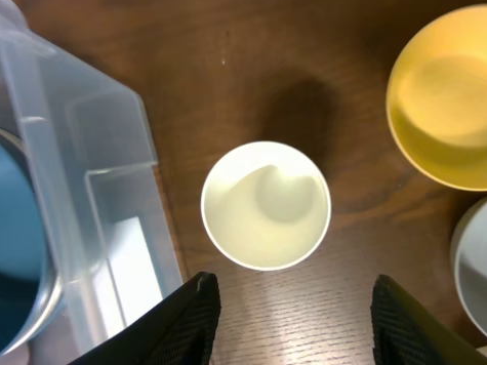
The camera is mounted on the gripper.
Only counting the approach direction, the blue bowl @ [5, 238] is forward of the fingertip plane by 15.7 centimetres.
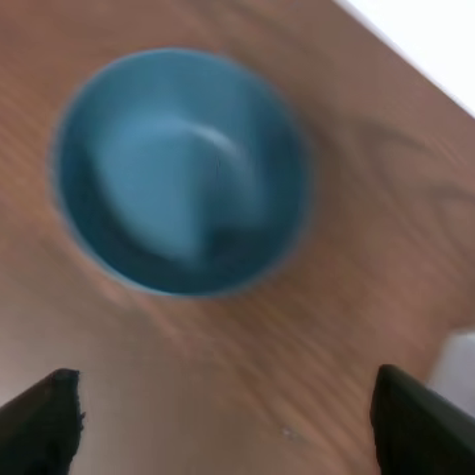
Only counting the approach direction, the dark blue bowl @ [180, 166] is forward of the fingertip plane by 26.3 centimetres.
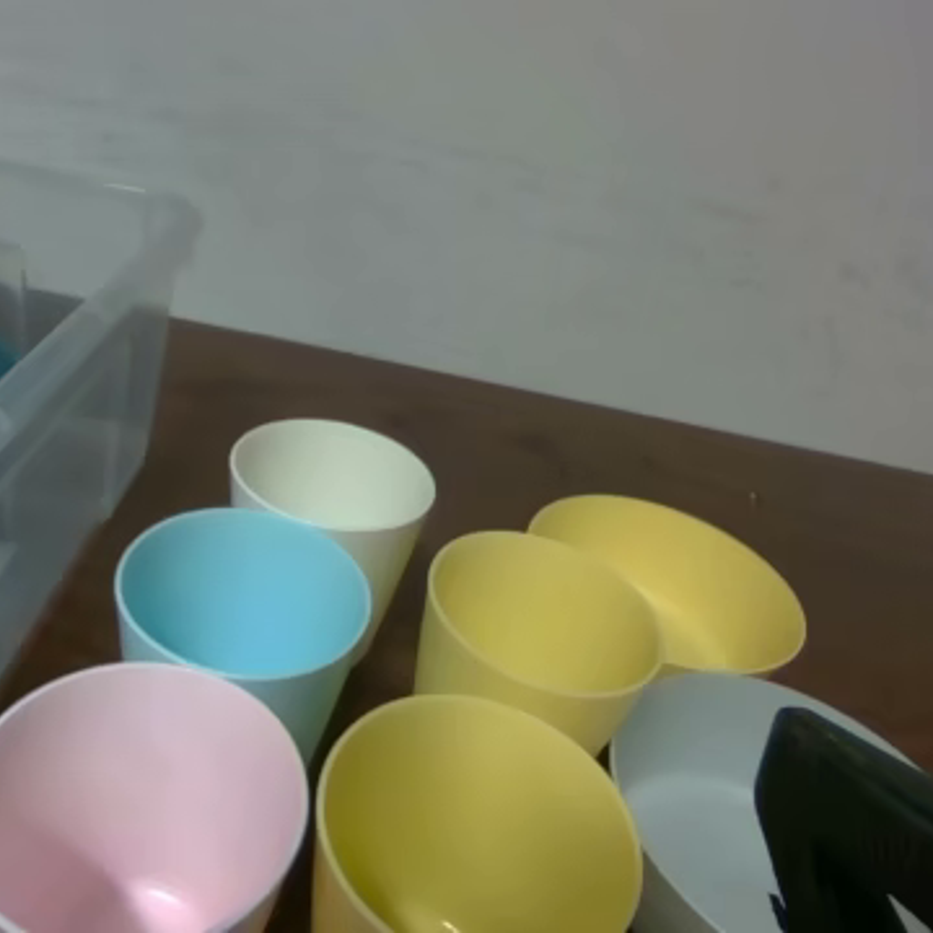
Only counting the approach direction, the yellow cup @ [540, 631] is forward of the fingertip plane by 18.6 centimetres.
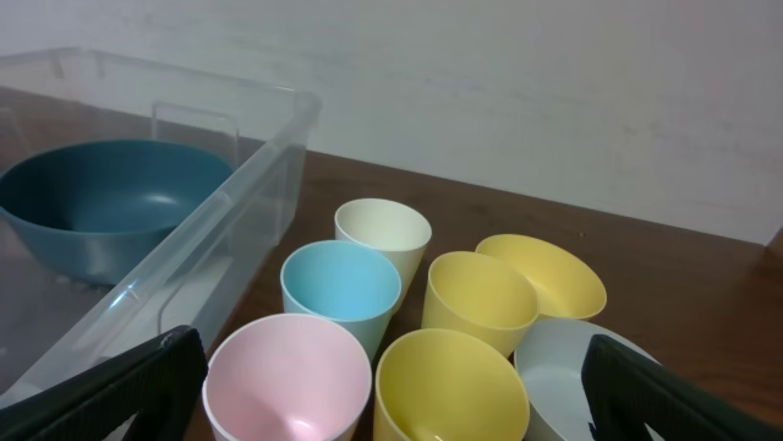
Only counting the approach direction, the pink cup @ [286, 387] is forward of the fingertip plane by 10.2 centimetres.
